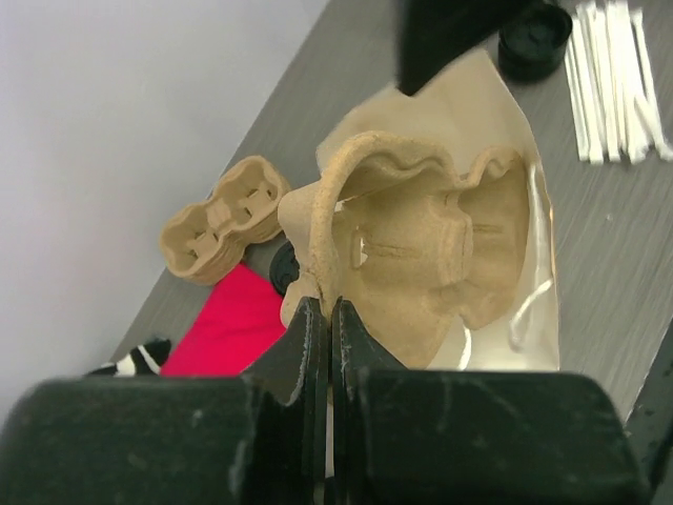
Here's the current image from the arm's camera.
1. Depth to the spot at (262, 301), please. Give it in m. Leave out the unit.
0.622
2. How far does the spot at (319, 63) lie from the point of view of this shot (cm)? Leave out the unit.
77.2
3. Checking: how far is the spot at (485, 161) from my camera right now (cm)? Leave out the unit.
21.8
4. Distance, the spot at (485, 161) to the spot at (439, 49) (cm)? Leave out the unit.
6.2
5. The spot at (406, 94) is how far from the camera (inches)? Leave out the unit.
9.3
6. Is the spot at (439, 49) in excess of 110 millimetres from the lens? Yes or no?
yes
